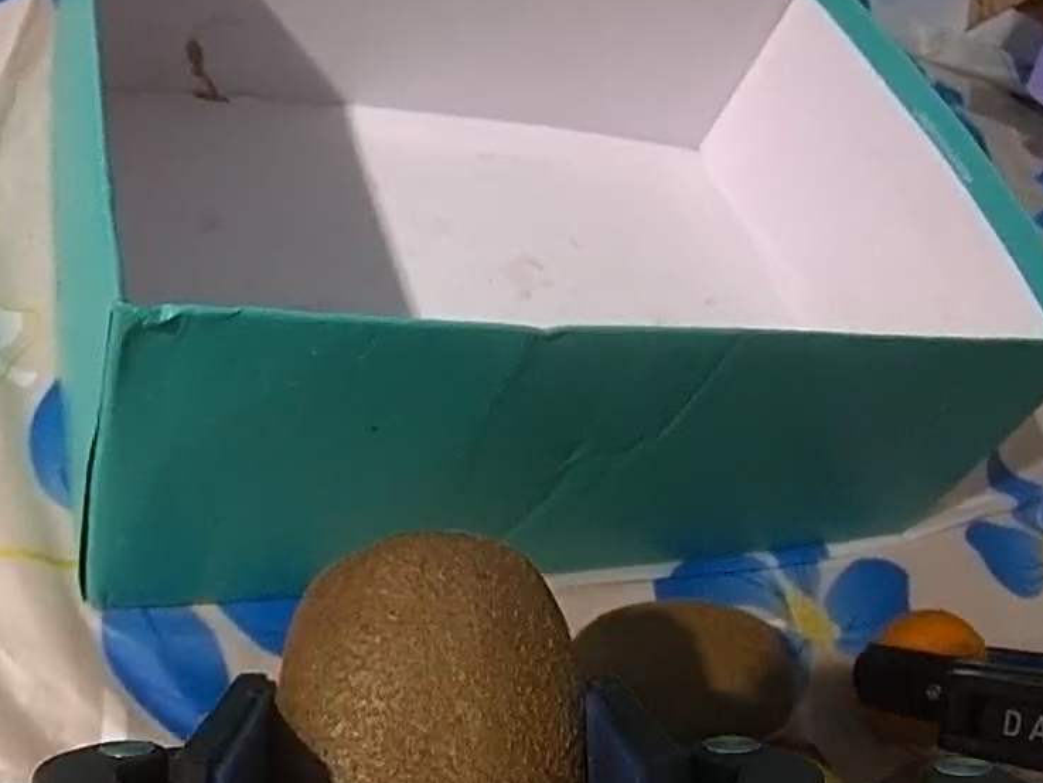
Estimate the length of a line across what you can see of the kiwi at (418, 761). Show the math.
True size ≈ 3.8 cm
Edges: (278, 761), (582, 761)
Apparent size = 582 − 278 = 304 px
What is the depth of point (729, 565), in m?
0.320
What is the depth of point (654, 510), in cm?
27.6
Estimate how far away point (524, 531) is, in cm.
26.5
